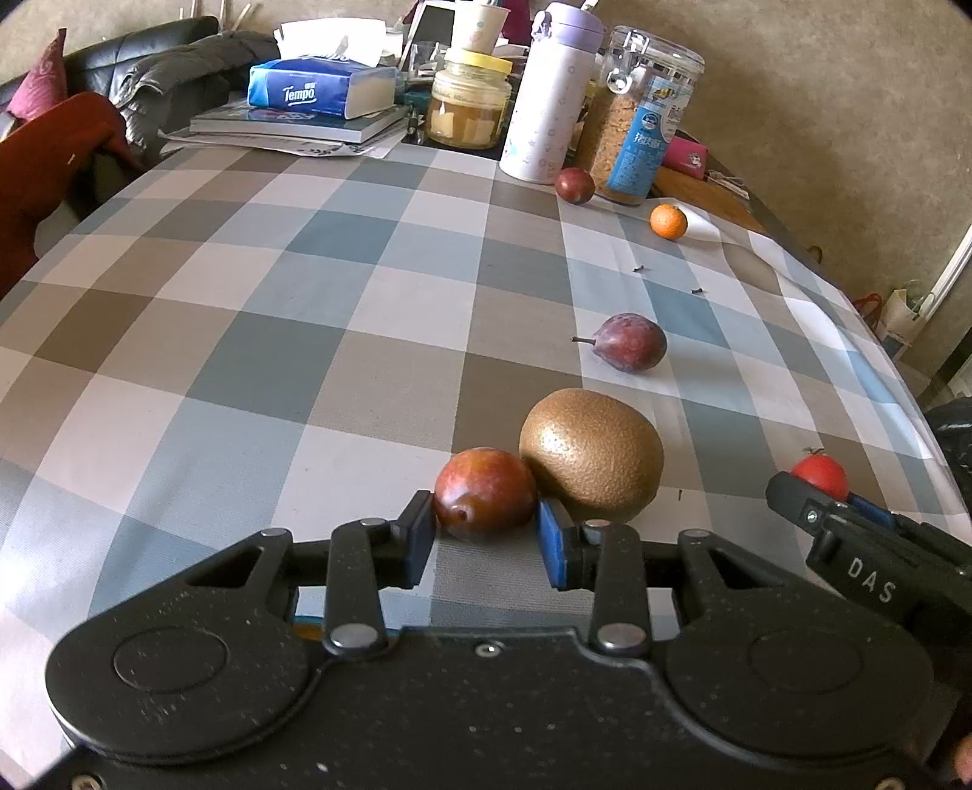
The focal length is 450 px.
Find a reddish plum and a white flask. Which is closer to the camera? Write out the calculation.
Reddish plum: pixel (486, 493), depth ≈ 14.4 cm
White flask: pixel (550, 98), depth ≈ 36.4 cm
Depths: 14.4 < 36.4
Closer to the camera: reddish plum
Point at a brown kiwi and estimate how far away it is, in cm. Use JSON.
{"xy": [592, 454], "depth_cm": 15.5}
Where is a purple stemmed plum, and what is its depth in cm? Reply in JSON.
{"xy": [630, 340], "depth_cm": 23.6}
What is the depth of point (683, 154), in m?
0.585
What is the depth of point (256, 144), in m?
0.379
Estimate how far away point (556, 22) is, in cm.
30.9
